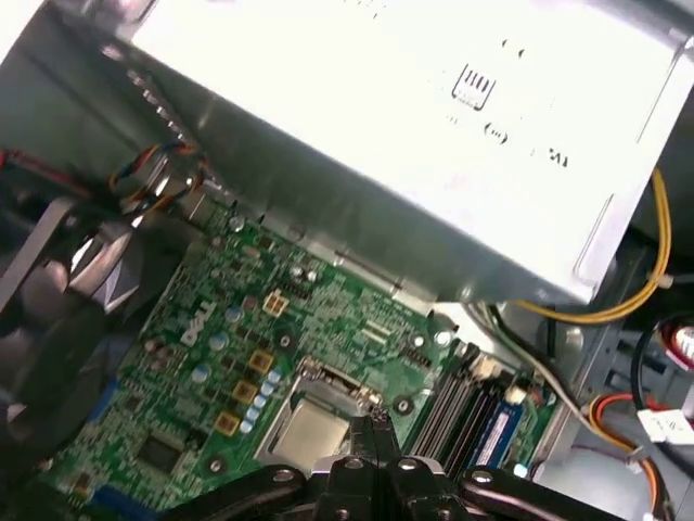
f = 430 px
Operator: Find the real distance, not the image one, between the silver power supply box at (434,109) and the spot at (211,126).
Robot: The actual distance between the silver power supply box at (434,109) and the spot at (211,126) is close to 71 millimeters.
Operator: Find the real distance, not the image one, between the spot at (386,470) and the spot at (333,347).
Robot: The actual distance between the spot at (386,470) and the spot at (333,347) is close to 136 millimeters.
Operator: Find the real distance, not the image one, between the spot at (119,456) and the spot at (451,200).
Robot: The actual distance between the spot at (119,456) and the spot at (451,200) is close to 223 millimeters.
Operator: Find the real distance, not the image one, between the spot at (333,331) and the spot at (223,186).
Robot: The actual distance between the spot at (333,331) and the spot at (223,186) is close to 103 millimeters.
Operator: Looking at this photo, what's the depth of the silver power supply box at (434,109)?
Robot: The camera depth at the silver power supply box at (434,109) is 107 millimeters.
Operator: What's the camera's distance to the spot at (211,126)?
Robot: The spot at (211,126) is at a depth of 135 millimeters.
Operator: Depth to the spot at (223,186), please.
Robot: The camera depth at the spot at (223,186) is 243 millimeters.
